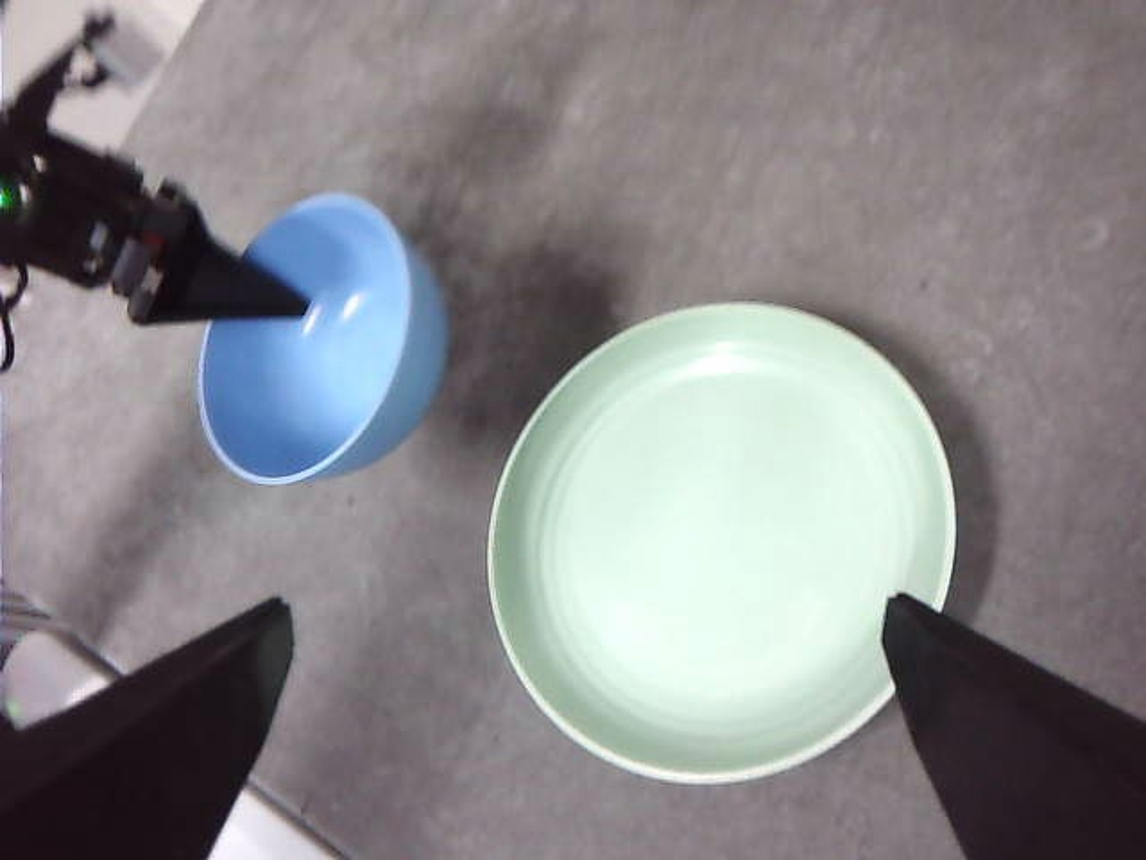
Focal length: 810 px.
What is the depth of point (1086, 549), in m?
0.287
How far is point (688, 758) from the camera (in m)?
0.311
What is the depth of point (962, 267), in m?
0.343
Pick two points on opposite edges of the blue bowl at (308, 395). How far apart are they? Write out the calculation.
Actual size ≈ 12.9 cm
Edges: (259, 483), (391, 224)
Size in the image = √((391 − 259)² + (483 − 224)²) = 291 px
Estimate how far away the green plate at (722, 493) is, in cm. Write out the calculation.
Actual size ≈ 19.7 cm
Edges: (599, 756), (838, 327)
Size in the image = √((838 − 599)² + (756 − 327)²) = 491 px
Distance = focal length × actual size / size in the image = 810 × 19.7 / 491 = 32.5 cm
